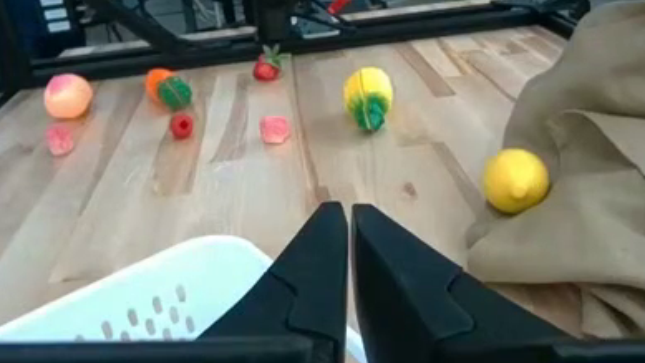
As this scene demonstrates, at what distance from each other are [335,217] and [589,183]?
10.80 inches

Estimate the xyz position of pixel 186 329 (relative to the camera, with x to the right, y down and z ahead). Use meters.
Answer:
(-0.060, 0.065, 0.244)

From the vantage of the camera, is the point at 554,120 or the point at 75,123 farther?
the point at 75,123

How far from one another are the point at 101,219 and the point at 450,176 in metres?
0.28

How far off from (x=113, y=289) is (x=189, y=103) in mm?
414

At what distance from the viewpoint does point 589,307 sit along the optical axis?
286 mm

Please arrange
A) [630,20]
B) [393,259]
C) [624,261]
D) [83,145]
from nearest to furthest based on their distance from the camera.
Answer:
[393,259], [624,261], [630,20], [83,145]

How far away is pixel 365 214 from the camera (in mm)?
100

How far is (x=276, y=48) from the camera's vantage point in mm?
712

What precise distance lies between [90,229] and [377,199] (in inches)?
8.63

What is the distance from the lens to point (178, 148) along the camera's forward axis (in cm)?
51.5

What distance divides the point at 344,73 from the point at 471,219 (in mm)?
319

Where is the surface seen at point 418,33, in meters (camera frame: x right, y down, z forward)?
(0.132, -0.204, 0.734)

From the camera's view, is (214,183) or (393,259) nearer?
(393,259)

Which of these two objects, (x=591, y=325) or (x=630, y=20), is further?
(x=630, y=20)

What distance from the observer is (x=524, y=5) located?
752 mm

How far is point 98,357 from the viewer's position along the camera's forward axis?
3.6cm

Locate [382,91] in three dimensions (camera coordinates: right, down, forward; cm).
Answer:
(5.5, -8.4, 50.3)

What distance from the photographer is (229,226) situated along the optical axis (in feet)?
1.31

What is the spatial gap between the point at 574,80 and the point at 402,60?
306mm

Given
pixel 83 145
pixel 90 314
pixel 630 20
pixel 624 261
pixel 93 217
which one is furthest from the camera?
pixel 83 145

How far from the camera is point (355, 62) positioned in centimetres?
67.5

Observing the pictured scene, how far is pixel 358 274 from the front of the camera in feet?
0.31
